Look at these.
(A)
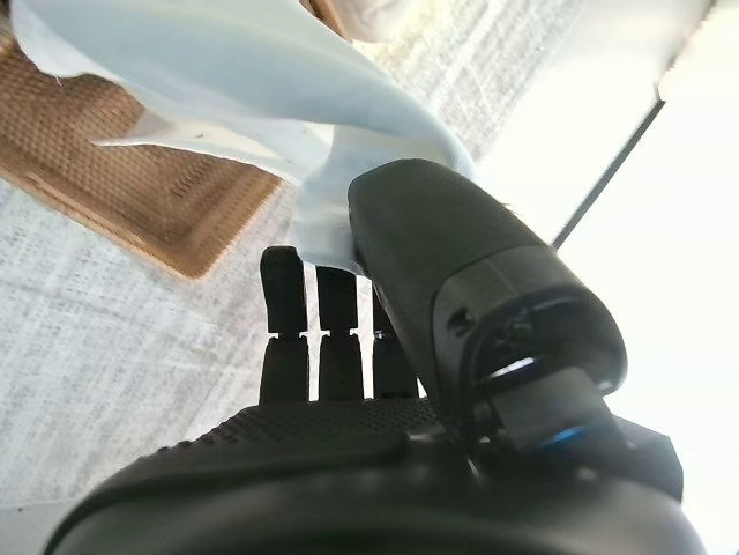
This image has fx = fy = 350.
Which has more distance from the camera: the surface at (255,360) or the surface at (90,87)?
the surface at (255,360)
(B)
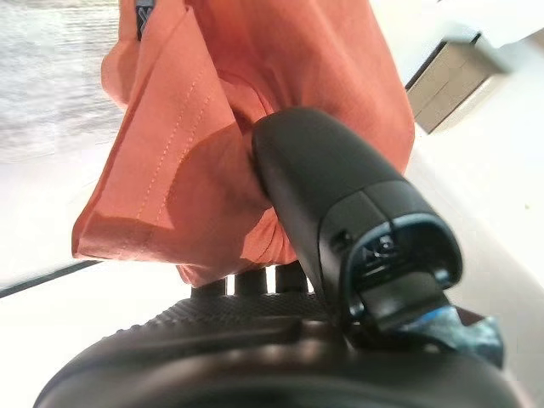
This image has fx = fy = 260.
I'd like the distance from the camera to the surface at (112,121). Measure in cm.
about 119 cm
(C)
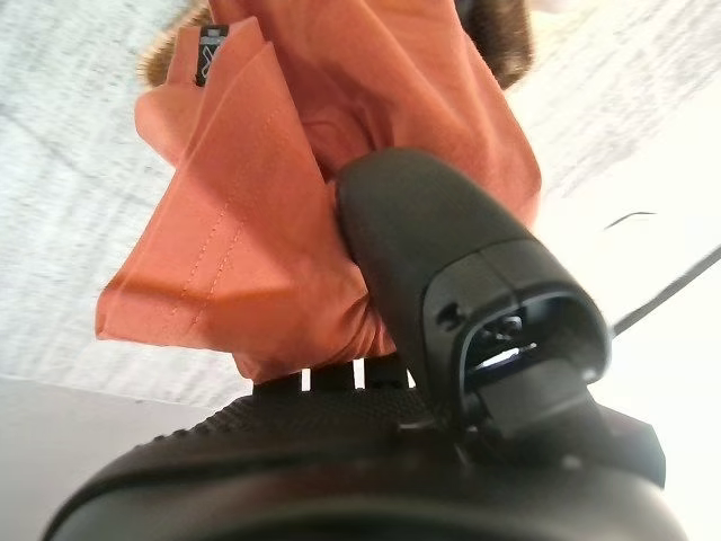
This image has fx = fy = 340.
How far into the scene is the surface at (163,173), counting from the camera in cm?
about 71 cm
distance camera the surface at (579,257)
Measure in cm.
about 149 cm
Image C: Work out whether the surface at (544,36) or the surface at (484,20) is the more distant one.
the surface at (544,36)
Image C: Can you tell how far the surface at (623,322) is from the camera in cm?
about 194 cm
